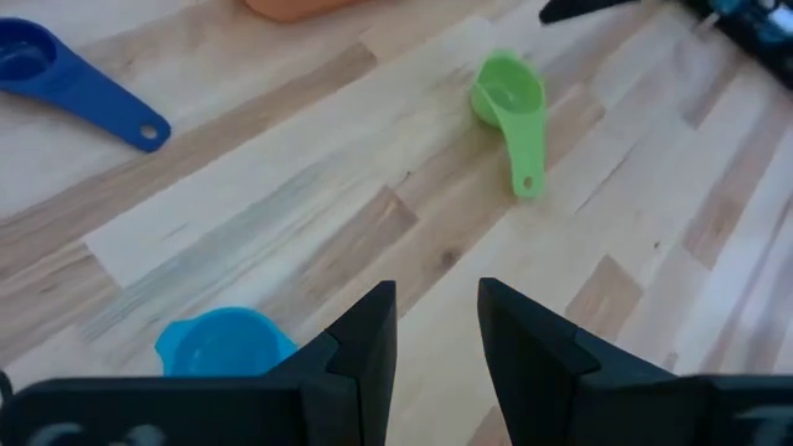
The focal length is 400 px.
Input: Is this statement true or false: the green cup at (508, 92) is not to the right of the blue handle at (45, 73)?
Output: False.
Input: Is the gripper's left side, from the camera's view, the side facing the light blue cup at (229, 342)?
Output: Yes.
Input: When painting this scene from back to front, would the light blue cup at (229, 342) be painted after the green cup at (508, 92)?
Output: Yes.
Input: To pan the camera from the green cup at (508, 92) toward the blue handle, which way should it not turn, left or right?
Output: Right.
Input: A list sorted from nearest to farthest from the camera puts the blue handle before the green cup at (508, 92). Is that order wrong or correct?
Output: Correct.
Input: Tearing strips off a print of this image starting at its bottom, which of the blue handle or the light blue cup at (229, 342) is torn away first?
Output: The light blue cup.
